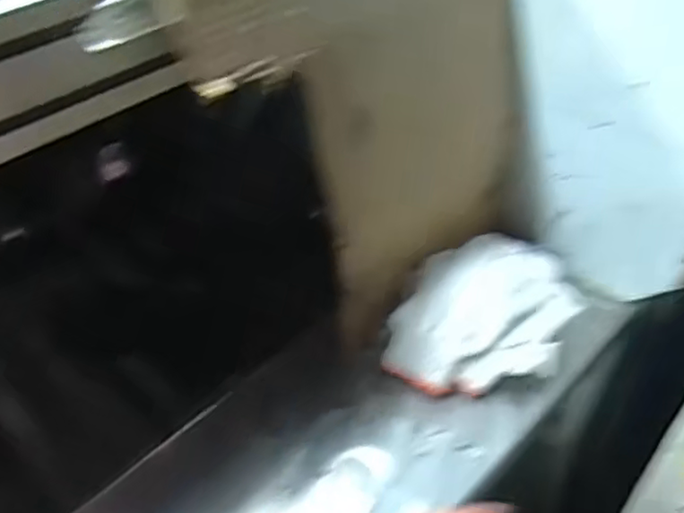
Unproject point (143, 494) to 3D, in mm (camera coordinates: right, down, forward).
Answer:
(-186, 224, 595)

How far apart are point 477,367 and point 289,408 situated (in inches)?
7.80

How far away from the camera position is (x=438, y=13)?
515mm

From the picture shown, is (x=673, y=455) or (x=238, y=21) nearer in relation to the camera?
(x=238, y=21)

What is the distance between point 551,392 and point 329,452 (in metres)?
0.226

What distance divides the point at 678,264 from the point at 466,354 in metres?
0.220

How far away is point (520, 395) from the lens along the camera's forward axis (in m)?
0.613

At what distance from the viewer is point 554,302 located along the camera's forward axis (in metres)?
0.629

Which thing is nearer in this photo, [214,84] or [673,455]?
[214,84]

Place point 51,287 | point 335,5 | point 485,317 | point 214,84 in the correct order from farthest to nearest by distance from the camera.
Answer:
point 51,287 > point 485,317 > point 335,5 > point 214,84

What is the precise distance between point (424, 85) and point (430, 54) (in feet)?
0.084

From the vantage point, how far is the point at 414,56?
0.518m

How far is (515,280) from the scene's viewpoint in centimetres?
62.3

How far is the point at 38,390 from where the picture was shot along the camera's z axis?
2.421 feet

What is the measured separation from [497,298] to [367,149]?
19.5 centimetres

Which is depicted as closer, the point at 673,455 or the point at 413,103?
the point at 673,455

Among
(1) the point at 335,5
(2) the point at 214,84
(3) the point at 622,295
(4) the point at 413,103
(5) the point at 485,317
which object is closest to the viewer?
(2) the point at 214,84

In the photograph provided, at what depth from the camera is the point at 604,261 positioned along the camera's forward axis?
2.224 ft

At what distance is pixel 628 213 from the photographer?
640 millimetres

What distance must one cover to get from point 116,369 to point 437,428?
411 millimetres

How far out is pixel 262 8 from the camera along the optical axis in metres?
0.422

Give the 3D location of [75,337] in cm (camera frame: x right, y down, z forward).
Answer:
(-32.4, 9.9, 76.5)

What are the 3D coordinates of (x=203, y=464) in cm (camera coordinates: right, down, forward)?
(-13.6, 20.5, 62.6)
